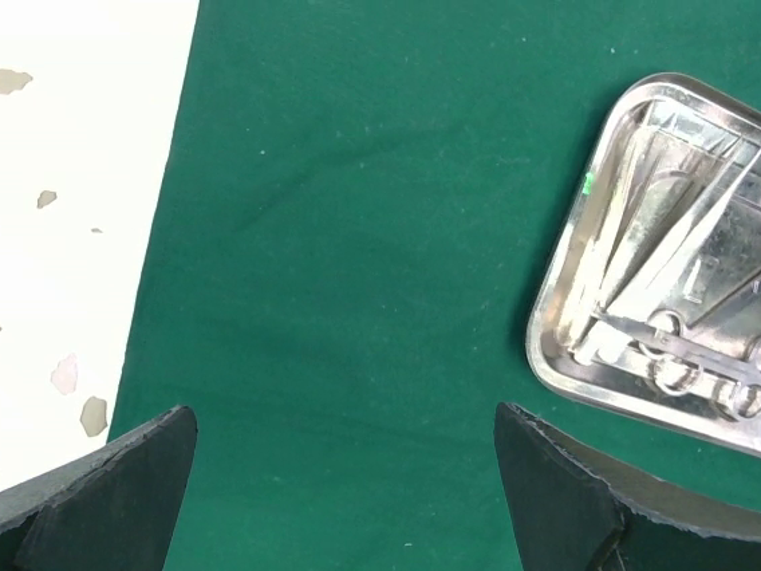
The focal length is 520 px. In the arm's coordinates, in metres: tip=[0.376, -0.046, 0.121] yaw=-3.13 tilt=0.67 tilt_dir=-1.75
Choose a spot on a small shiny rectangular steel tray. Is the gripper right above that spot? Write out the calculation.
Small shiny rectangular steel tray: at (662, 322)
Spot straight below the gripper: (320, 337)
Gap right in the image ≈ 0.183 m
Gap up in the image ≈ 0.004 m
Image right, in the arm's axes = (cos(yaw), sin(yaw)) = (cos(-3.13), sin(-3.13)) = (-1.000, -0.012)
Image up, in the arm's axes = (-sin(yaw), cos(yaw)) = (0.012, -1.000)
Move = gap right * image right + gap up * image up = 0.183 * (-1.000, -0.012) + 0.004 * (0.012, -1.000) = (-0.183, -0.006) m
Goal = tip + move = (0.376, -0.046) + (-0.183, -0.006) = (0.193, -0.052) m
Length of the move = sqrt((-0.183)^2 + (-0.006)^2) = 0.183 m
Lined up (within 0.02 m)? 0.183 >= 0.02, so no
